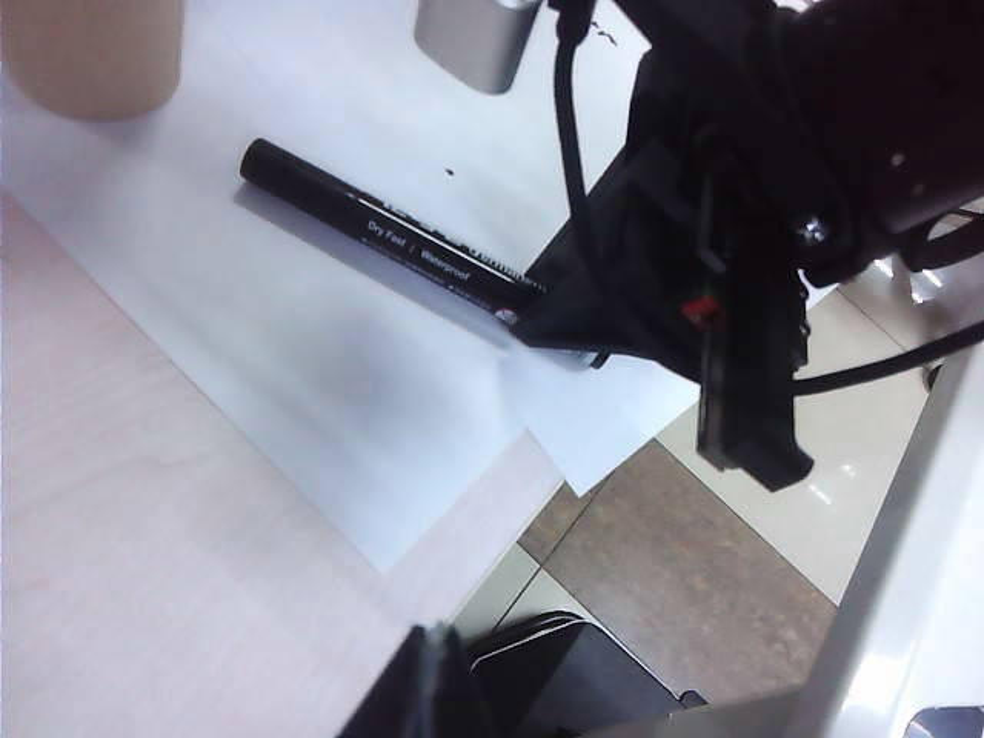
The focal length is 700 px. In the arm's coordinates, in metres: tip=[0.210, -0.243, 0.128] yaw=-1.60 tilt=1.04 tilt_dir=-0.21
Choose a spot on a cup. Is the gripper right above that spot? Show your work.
Cup: pixel (94, 53)
Going straight down, the gripper lands at: (347, 702)
Error right in the picture ≈ -0.097 m
Error up in the picture ≈ 0.162 m
Picture right, in the arm's axes = (cos(yaw), sin(yaw)) = (cos(-1.60), sin(-1.60)) = (-0.029, -1.000)
Picture up, in the arm's axes = (-sin(yaw), cos(yaw)) = (1.000, -0.029)
Move = error right × picture right + error up × picture up = -0.097 × (-0.029, -1.000) + 0.162 × (1.000, -0.029) = (0.165, 0.092) m
Target = tip + move = (0.210, -0.243) + (0.165, 0.092) = (0.375, -0.151) m
Length of the move = √(0.165² + 0.092²) = 0.189 m
Lined up (within 0.02 m)? 0.189 ≥ 0.02, so no
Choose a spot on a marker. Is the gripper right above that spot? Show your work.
Marker: pixel (369, 231)
Going straight down, the gripper lands at: (347, 702)
Error right in the picture ≈ -0.012 m, ignoring height (the point only appears right of the landing spot because of the viewpoint)
Error up in the picture ≈ 0.141 m
Picture right, in the arm's axes = (cos(yaw), sin(yaw)) = (cos(-1.60), sin(-1.60)) = (-0.029, -1.000)
Picture up, in the arm's axes = (-sin(yaw), cos(yaw)) = (1.000, -0.029)
Move = error right × picture right + error up × picture up = -0.012 × (-0.029, -1.000) + 0.141 × (1.000, -0.029) = (0.141, 0.008) m
Target = tip + move = (0.210, -0.243) + (0.141, 0.008) = (0.351, -0.235) m
Length of the move = √(0.141² + 0.008²) = 0.141 m
Lined up (within 0.02 m)? 0.141 ≥ 0.02, so no
